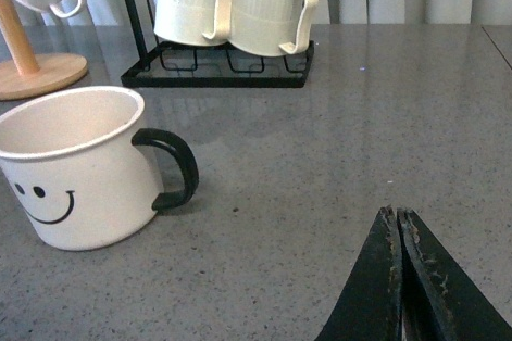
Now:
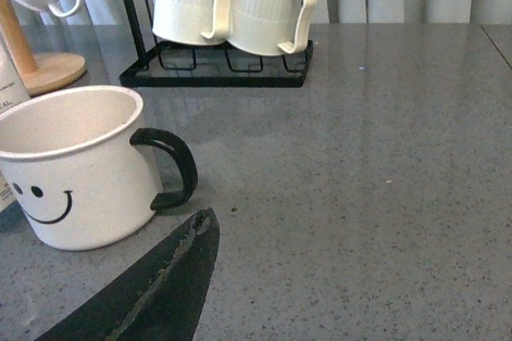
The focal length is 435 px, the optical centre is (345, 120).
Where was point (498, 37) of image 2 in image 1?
[499, 38]
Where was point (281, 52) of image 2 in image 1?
[282, 53]
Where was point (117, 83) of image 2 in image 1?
[119, 83]
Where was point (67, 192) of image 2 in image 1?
[69, 192]
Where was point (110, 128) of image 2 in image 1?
[111, 129]
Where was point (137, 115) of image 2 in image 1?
[138, 116]
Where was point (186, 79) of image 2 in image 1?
[187, 80]
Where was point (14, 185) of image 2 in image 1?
[16, 185]
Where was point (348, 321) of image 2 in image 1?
hidden
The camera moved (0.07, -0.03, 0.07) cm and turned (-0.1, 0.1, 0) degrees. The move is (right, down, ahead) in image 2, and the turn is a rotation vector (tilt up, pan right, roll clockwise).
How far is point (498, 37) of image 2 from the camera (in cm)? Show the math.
Same point in image 1: (499, 38)
Lens distortion: small
With the camera's turn undone = (499, 38) rotated by (0.1, -0.1, 0) degrees = (498, 37)
Parallax in x = 498 - 498 = 0 px, too small to triangulate
Estimated depth: about 66.9 cm
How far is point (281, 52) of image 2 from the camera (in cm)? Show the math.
Same point in image 1: (282, 53)
Lens distortion: small
With the camera's turn undone = (282, 53) rotated by (0.1, -0.1, 0) degrees = (281, 52)
Parallax in x = 281 - 281 = 0 px, too small to triangulate
Estimated depth: about 48.2 cm
